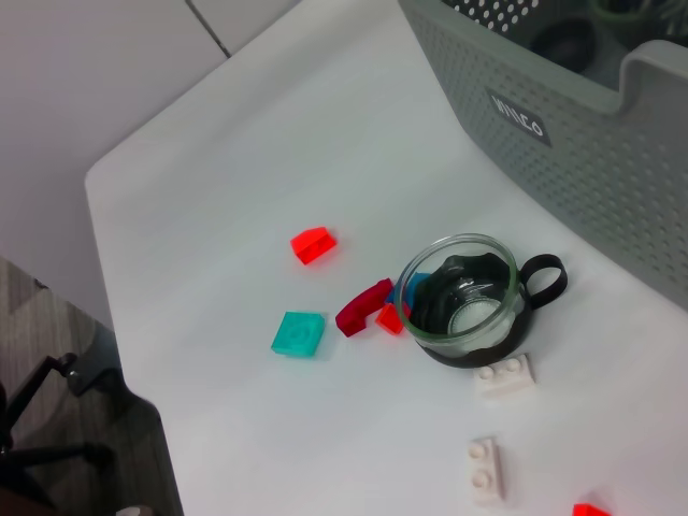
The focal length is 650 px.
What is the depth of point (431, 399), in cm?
40.5
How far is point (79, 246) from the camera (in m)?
0.907
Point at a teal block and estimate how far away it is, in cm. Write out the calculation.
Pixel: (297, 339)
Edges: (291, 355), (306, 313)
Apparent span = sqrt((306 - 291)^2 + (355 - 313)^2) = 45 px
Actual span: about 3.4 cm
Distance from the camera = focal length * actual span / apparent span = 650 * 3.4 / 45 = 49.1 cm
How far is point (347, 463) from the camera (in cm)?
40.8
